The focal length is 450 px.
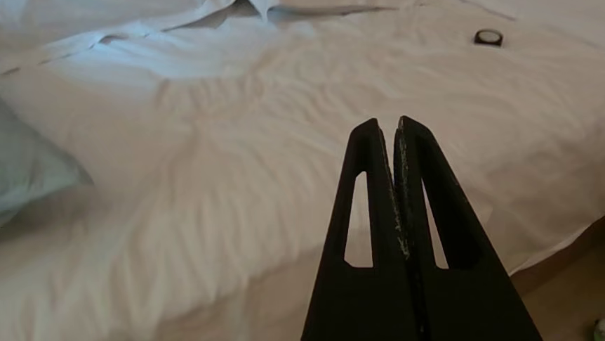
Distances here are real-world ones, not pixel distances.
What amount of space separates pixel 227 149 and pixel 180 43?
1.339 ft

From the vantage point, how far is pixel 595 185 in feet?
2.30

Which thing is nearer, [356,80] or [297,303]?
[297,303]

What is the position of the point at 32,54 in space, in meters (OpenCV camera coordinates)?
(-0.485, -0.212, 0.874)

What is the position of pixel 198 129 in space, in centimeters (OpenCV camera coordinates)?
(-14.2, -5.9, 65.4)

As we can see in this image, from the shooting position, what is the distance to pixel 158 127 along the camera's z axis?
663 millimetres

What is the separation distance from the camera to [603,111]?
2.184 feet

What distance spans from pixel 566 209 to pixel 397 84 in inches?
13.40

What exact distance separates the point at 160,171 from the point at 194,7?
55.1 centimetres

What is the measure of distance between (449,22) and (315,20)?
29.8 cm

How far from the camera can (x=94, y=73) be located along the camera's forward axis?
32.49 inches

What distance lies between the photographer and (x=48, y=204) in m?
0.54

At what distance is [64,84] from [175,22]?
275 millimetres

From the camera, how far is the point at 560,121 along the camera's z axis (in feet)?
2.11

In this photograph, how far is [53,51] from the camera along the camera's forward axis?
0.89 meters

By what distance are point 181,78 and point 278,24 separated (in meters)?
0.29

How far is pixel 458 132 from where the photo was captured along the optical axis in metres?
0.61

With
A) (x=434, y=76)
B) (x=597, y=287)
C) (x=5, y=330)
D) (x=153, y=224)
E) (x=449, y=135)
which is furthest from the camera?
(x=597, y=287)

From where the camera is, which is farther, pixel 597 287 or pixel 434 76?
pixel 597 287

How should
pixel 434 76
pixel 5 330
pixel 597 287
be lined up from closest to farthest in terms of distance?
pixel 5 330 → pixel 434 76 → pixel 597 287

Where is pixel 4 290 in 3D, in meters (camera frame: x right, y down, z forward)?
(-0.265, 0.107, 0.445)

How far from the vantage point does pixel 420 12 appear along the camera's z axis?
1027 millimetres

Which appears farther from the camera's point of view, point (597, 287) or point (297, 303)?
point (597, 287)
